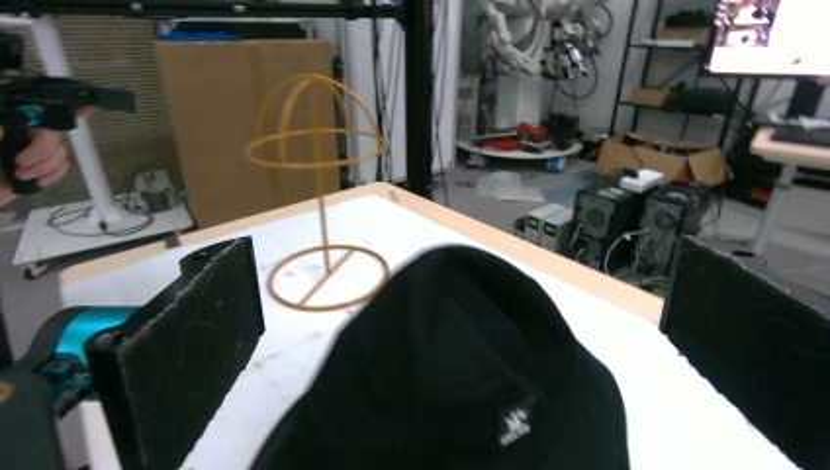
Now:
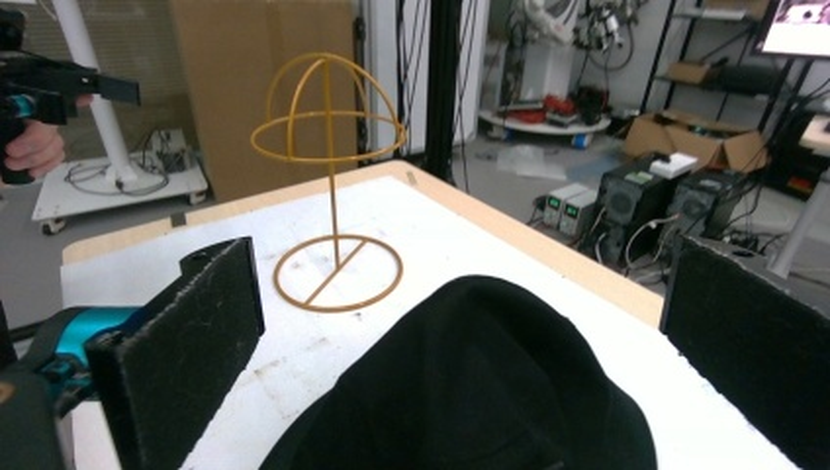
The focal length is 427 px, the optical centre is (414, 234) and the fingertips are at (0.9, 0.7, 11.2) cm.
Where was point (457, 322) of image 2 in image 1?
[435, 277]
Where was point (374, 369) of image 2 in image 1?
[368, 322]
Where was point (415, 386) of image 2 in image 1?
[401, 328]
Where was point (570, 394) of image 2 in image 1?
[539, 345]
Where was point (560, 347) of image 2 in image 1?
[528, 304]
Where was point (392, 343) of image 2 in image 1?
[382, 300]
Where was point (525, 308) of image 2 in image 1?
[496, 271]
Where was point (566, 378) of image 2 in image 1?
[536, 333]
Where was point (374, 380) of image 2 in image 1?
[368, 331]
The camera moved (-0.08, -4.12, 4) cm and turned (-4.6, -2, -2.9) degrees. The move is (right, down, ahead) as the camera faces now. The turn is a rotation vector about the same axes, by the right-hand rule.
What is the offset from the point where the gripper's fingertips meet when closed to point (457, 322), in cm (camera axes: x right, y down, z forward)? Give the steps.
Match in image 1: (435, 277)
Lens distortion: small
Corrected for the turn = (435, 277) rotated by (4.6, 2, 2.9) degrees = (449, 244)
Parallax in y = 244 − 322 = -78 px
Pixels from centre = 244 − 234 = 10 px
Depth = (focal length × move down − pixels from centre × move ahead) / parallax = (427 × (-4.12) − 10 × 4) / (-78) = (-1759.24 − 40) / (-78) = -1799.24 / (-78) = 23.1 cm
Right of the camera = (x − centre x) × depth / focal length = (457 − 414) × 23.1 / 427 = 2.3 cm
Down from the camera = (y − centre y) × depth / focal length = (322 − 234) × 23.1 / 427 = 4.8 cm
Offset = (right, down, depth) − fingertips = (2.3, 4.8, 23.1) − (0.9, 0.7, 11.2) = (1.4, 4.1, 11.9) cm
If I closed now, would that point be between the fingertips? no
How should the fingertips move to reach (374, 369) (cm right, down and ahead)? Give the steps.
Match in image 1: (368, 322)
Lens distortion: small
Corrected for the turn = (368, 322) rotated by (4.6, 2, 2.9) degrees = (380, 285)
Parallax in y = 285 − 369 = -84 px
Pixels from centre = 285 − 234 = 51 px
Depth = (focal length × move down − pixels from centre × move ahead) / parallax = (427 × (-4.12) − 51 × 4) / (-84) = (-1759.24 − 204) / (-84) = -1963.24 / (-84) = 23.4 cm
Right of the camera = (x − centre x) × depth / focal length = (374 − 414) × 23.4 / 427 = -2.2 cm
Down from the camera = (y − centre y) × depth / focal length = (369 − 234) × 23.4 / 427 = 7.4 cm
Offset = (right, down, depth) − fingertips = (-2.2, 7.4, 23.4) − (0.9, 0.7, 11.2) = (-3.1, 6.7, 12.2) cm
If I closed now, would that point be between the fingertips? no
